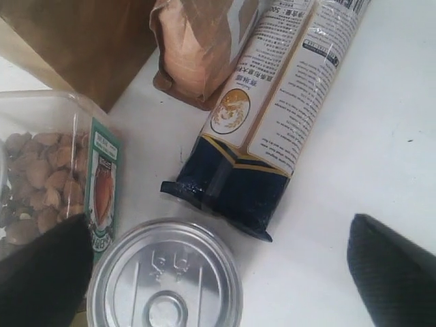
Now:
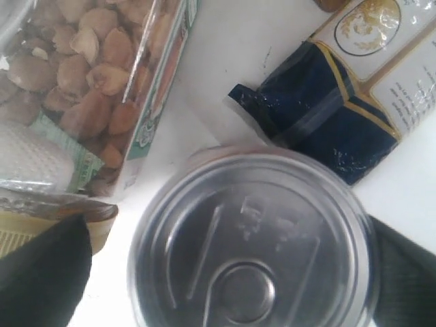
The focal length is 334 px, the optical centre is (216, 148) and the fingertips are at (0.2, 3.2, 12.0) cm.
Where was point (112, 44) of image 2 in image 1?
[68, 191]
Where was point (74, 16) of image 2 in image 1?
[40, 184]
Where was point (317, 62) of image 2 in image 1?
[205, 147]
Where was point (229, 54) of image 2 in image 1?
[154, 163]
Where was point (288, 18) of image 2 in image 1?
[185, 125]
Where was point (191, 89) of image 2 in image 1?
[135, 198]
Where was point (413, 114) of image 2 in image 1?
[285, 153]
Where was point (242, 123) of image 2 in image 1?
[180, 207]
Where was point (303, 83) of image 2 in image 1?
[201, 164]
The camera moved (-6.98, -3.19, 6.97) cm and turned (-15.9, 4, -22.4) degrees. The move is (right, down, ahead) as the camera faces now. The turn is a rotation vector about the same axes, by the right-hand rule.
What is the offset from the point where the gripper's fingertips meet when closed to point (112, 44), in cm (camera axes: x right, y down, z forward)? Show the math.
In image 1: (68, 191)
Lens distortion: small
Corrected for the turn = (68, 191) rotated by (15.9, -4, 22.4) degrees = (48, 31)
Disparity in x = 48 - 112 = -64 px
Pixels from centre = 48 - 216 = -168 px
Depth = (focal length · move right - pixels from centre · move ahead) / disparity = (334 · (-6.98) - (-168) · 6.97) / (-64) = (-2331.32 - (-1170.96)) / (-64) = -1160.36 / (-64) = 18.1 cm
Right of the camera = (x - centre x) · depth / focal length = (112 - 216) · 18.1 / 334 = -5.6 cm
Down from the camera = (y - centre y) · depth / focal length = (44 - 148) · 18.1 / 334 = -5.6 cm
From the fingertips = (right, down, depth) - fingertips = (-5.6, -5.6, 18.1) - (0.2, 3.2, 12.0) = (-5.8, -8.8, 6.1) cm
Would closing now pinch that exact spot? no
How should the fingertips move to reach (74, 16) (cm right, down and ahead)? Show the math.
In image 1: (40, 184)
Lens distortion: small
Corrected for the turn = (40, 184) rotated by (15.9, -4, 22.4) degrees = (20, 11)
Disparity in x = 20 - 74 = -54 px
Pixels from centre = 20 - 216 = -196 px
Depth = (focal length · move right - pixels from centre · move ahead) / disparity = (334 · (-6.98) - (-196) · 6.97) / (-54) = (-2331.32 - (-1366.12)) / (-54) = -965.2 / (-54) = 17.9 cm
Right of the camera ≈ -7.5 cm
Down from the camera ≈ -6.9 cm
From the fingertips = (right, down, depth) - fingertips = (-7.5, -6.9, 17.9) - (0.2, 3.2, 12.0) = (-7.7, -10.1, 5.9) cm
Would closing now pinch that exact spot? no
